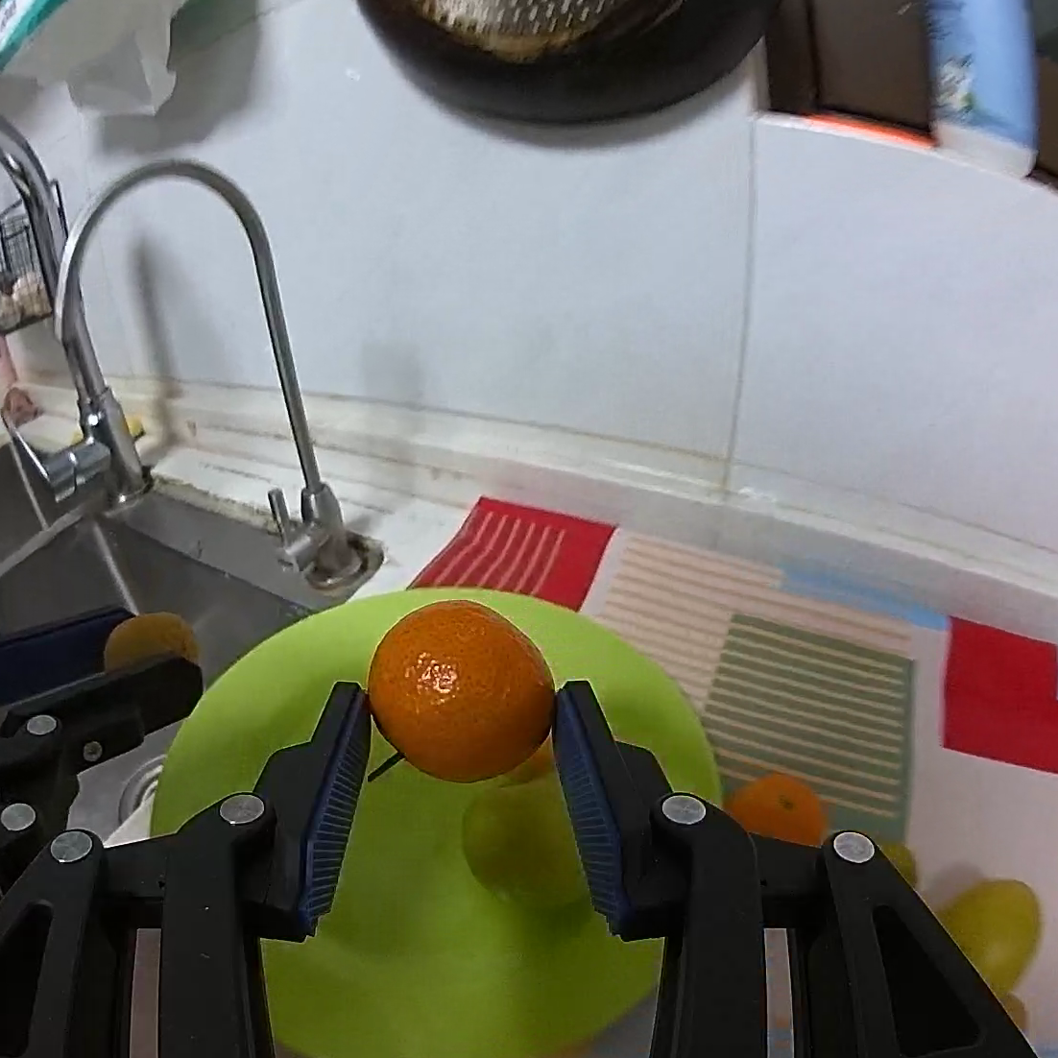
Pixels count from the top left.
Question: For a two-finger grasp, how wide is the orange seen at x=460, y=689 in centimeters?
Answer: 3.7 cm.

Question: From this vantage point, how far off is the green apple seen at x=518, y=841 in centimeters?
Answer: 16.1 cm.

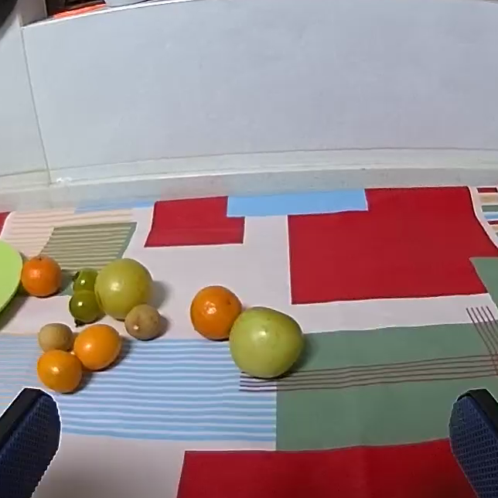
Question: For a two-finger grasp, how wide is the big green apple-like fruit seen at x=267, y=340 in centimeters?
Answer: 4.9 cm.

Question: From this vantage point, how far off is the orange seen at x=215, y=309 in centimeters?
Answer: 34.9 cm.

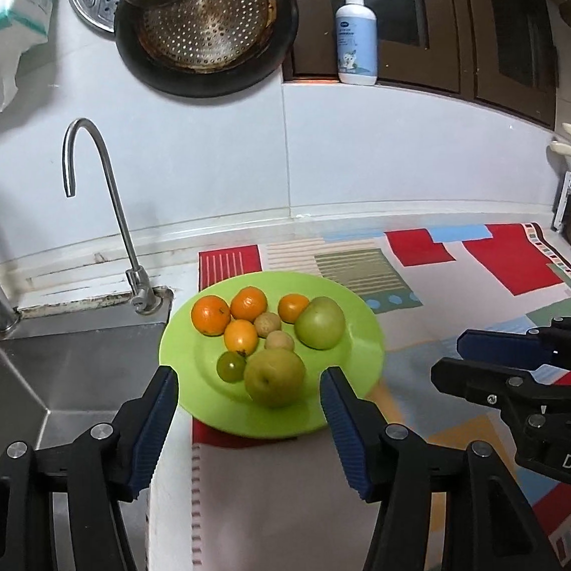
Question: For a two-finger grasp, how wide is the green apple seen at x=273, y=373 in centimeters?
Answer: 4.7 cm.

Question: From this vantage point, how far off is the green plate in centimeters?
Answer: 24.2 cm.

